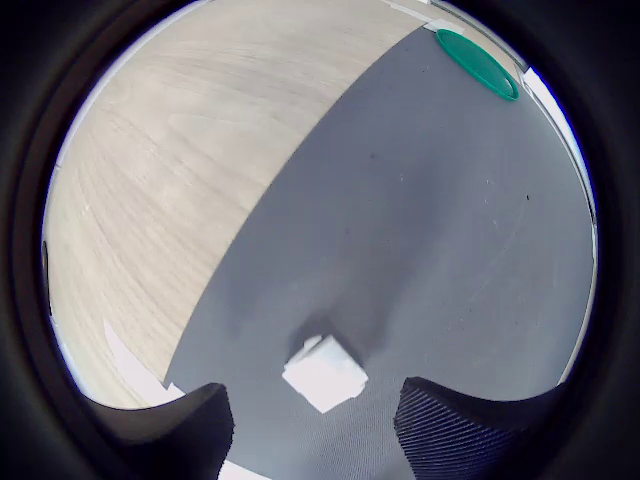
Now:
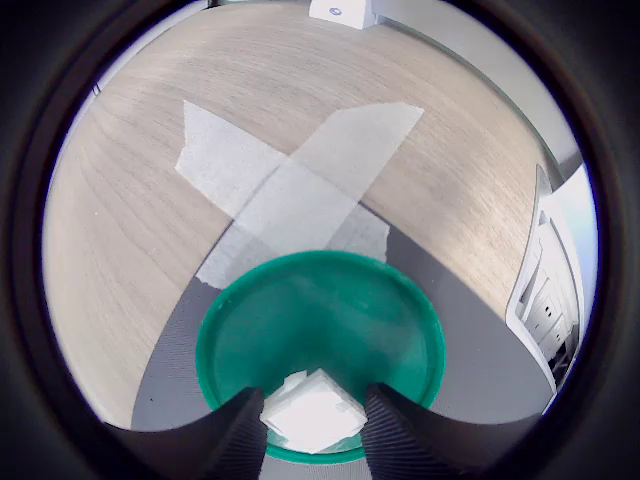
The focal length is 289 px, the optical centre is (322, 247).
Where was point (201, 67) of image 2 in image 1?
out of view
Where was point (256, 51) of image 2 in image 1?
out of view
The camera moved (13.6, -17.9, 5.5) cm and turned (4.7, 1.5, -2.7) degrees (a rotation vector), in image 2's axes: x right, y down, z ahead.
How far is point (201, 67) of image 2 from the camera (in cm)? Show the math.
In image 1: out of view, so can't triangulate
Depth by eye ≈ 10.9 cm
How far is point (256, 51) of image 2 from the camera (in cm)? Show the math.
In image 1: out of view, so can't triangulate
Depth by eye ≈ 11.2 cm
